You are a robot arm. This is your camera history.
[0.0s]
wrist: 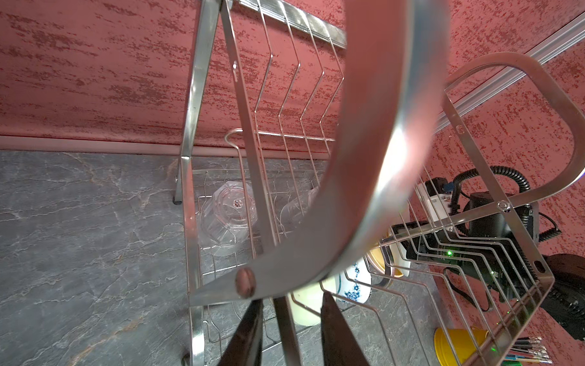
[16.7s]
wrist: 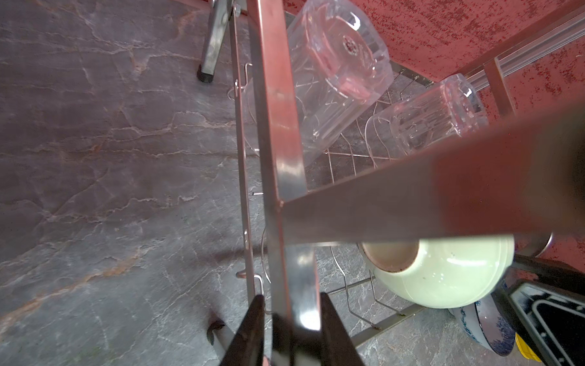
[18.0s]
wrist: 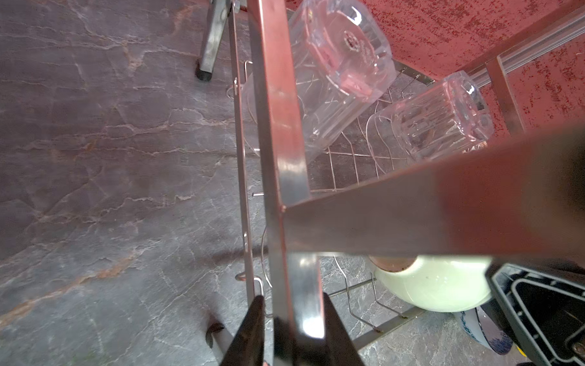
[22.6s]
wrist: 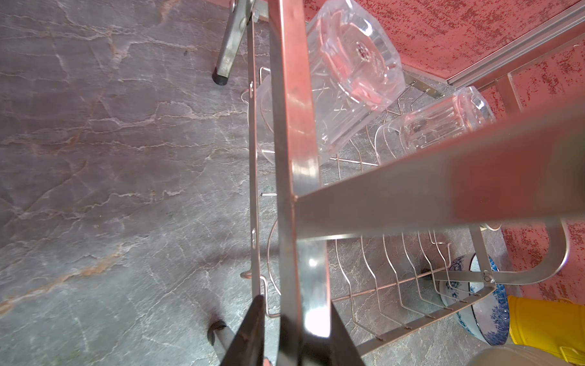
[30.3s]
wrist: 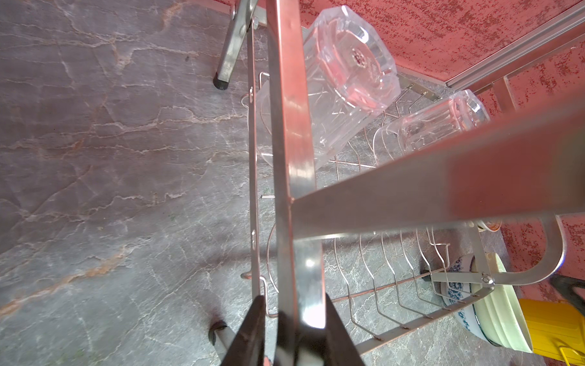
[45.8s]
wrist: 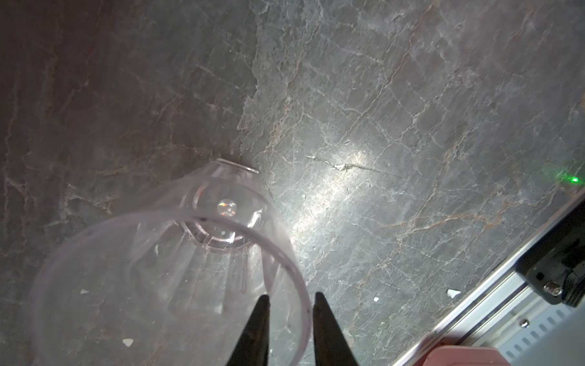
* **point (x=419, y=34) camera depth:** 13.4 centimeters
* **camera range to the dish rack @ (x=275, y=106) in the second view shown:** 8.2 centimeters
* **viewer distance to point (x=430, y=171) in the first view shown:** 72.4 centimeters
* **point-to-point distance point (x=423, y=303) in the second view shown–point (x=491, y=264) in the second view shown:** 5.0 centimeters
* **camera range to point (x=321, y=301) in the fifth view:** 7.3 centimeters
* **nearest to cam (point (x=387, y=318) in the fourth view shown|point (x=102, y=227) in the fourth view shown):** Point (x=102, y=227) in the fourth view shown
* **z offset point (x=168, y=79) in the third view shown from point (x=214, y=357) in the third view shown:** 3.2 centimeters
